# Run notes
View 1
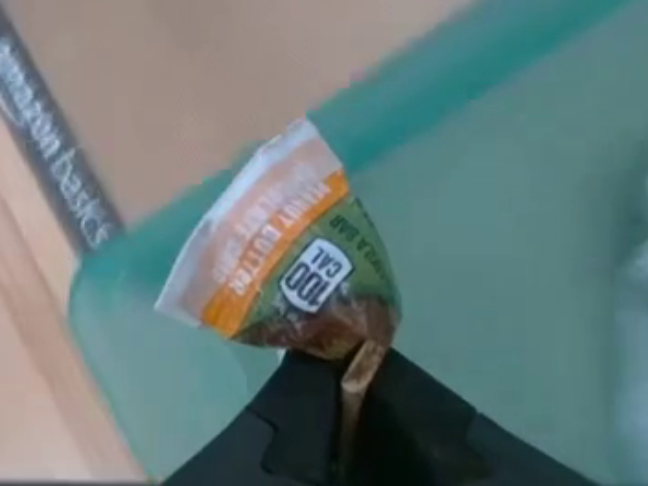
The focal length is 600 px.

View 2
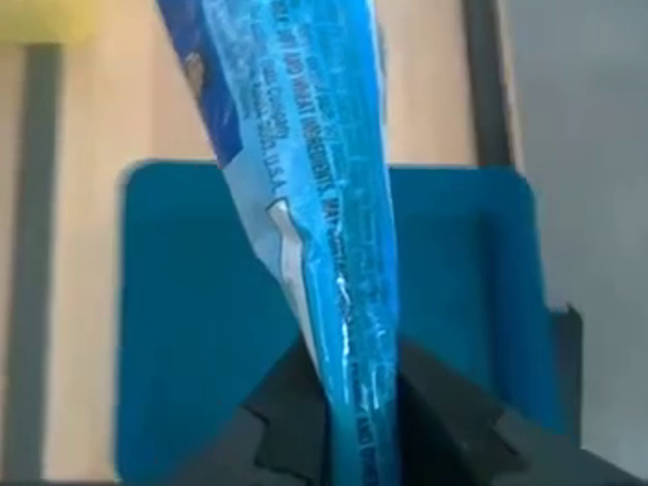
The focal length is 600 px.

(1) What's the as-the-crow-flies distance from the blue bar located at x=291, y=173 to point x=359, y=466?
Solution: 4.2 cm
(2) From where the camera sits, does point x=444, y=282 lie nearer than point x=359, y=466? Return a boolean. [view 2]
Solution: false
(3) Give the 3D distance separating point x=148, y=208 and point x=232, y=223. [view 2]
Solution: 6.5 cm
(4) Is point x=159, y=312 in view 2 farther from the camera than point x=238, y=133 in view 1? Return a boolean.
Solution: true
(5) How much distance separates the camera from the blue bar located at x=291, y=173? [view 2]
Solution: 8.7 cm
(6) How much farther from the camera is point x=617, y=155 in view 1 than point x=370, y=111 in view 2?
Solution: 9.8 cm
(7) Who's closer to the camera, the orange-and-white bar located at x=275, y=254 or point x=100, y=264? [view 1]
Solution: the orange-and-white bar located at x=275, y=254
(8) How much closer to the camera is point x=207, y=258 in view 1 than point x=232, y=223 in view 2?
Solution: 31.8 cm
